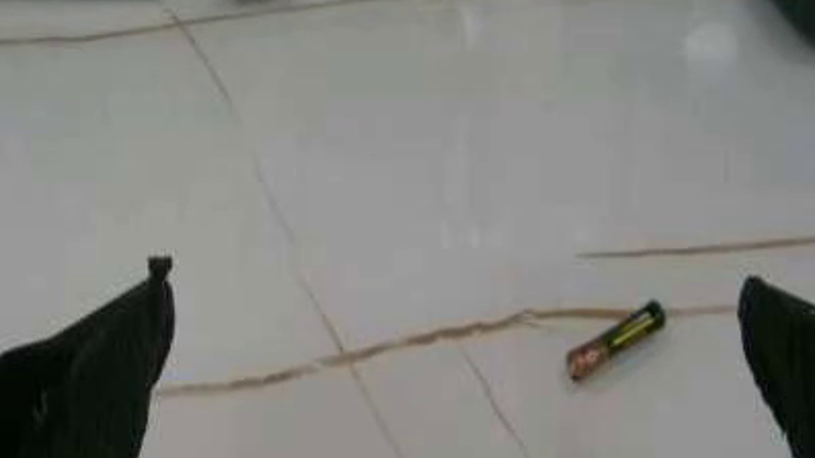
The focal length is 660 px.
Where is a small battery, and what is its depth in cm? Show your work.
Pixel: (618, 337)
Opposite edges: (568, 371), (663, 311)
Apparent span = √((663 − 568)² + (371 − 311)²) = 112 px
Real span ≈ 4.4 cm
Distance from the camera = focal length × real span ÷ apparent span = 660 × 4.4 ÷ 112 = 25.9 cm
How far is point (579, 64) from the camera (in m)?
0.386
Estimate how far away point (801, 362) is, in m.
0.099
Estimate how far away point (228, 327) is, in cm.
29.5
